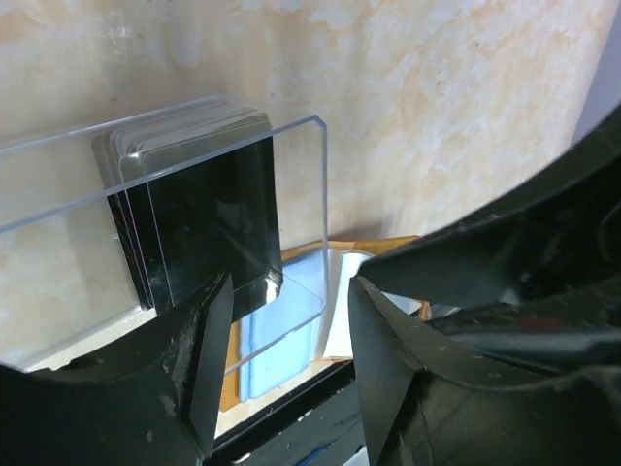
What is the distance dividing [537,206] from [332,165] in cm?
13.2

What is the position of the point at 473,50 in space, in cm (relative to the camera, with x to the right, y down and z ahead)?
(12.4, -13.8, 32.4)

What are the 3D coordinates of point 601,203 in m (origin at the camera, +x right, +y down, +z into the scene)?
(0.100, -0.010, 0.149)

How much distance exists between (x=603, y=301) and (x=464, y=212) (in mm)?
318

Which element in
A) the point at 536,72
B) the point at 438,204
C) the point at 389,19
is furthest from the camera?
the point at 536,72

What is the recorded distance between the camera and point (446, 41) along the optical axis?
0.295m

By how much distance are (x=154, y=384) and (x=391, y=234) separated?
0.951 ft

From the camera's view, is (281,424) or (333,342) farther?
(281,424)

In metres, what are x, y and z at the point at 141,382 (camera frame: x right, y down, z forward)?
(-0.025, 0.022, 0.061)

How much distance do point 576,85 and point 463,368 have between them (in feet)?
1.842

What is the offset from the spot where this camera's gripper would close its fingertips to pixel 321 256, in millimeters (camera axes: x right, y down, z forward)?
(15, -4, 128)

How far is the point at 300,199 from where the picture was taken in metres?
0.252

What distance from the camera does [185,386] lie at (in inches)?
3.36

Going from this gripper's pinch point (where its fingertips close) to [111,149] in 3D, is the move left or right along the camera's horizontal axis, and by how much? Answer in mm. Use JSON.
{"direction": "left", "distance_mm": 71}

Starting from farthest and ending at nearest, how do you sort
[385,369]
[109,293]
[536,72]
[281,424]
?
[536,72] → [281,424] → [109,293] → [385,369]

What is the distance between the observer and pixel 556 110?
1.622 ft

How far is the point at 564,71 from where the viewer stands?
0.465 meters

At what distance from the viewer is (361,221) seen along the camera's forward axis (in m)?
0.305

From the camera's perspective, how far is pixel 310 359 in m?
0.318

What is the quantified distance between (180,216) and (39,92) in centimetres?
6.4

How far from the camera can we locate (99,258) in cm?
17.7

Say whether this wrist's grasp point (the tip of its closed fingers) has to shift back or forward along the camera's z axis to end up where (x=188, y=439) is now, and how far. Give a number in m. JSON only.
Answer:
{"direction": "back", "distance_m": 0.060}

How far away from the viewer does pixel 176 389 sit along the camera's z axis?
7.8 centimetres

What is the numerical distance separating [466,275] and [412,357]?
10.1cm

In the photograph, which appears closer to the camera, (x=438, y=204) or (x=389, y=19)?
(x=389, y=19)

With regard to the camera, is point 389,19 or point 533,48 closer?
point 389,19

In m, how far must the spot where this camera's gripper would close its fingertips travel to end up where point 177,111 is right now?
0.090
